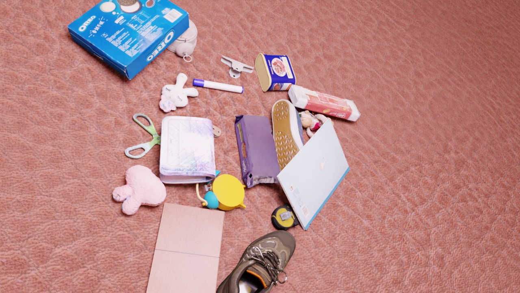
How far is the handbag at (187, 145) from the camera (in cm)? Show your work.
Edges: (187, 116), (187, 183)
Physical span: about 15.9 cm
Apparent span = 183 - 116 = 67 px
Focal length: about 370 px
Distance = focal length * physical span / apparent span = 370 * 15.9 / 67 = 87.8 cm
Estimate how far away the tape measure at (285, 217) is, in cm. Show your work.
Edges: (272, 223), (294, 212)
Physical span: about 6.2 cm
Apparent span = sqrt((294 - 272)^2 + (223 - 212)^2) = 25 px
Distance = focal length * physical span / apparent span = 370 * 6.2 / 25 = 91.8 cm
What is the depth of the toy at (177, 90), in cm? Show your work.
Edges: (164, 111), (193, 87)
Physical span: about 10.1 cm
Apparent span = sqrt((193 - 164)^2 + (111 - 87)^2) = 38 px
Distance = focal length * physical span / apparent span = 370 * 10.1 / 38 = 98.3 cm
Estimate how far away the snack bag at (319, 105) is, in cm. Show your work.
Edges: (288, 93), (360, 113)
Physical span: about 22.5 cm
Apparent span = sqrt((360 - 288)^2 + (113 - 93)^2) = 75 px
Distance = focal length * physical span / apparent span = 370 * 22.5 / 75 = 111.0 cm
